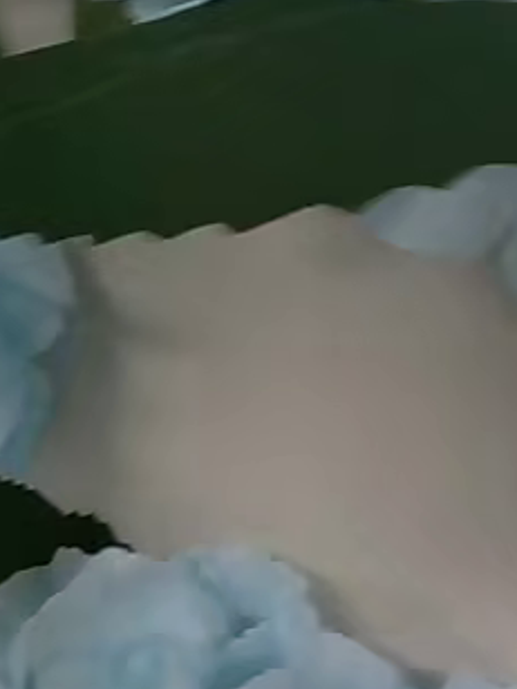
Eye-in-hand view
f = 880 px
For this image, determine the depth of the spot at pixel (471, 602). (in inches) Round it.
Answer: Depth: 8 inches.
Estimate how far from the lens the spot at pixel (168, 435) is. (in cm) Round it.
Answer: Around 21 centimetres.
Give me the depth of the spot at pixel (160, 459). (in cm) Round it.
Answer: Depth: 21 centimetres.
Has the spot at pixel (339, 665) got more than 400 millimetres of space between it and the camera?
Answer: No.
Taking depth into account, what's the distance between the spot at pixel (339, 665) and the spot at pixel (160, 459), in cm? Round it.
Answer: It's about 6 centimetres.
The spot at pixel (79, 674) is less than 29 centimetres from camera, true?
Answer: Yes.
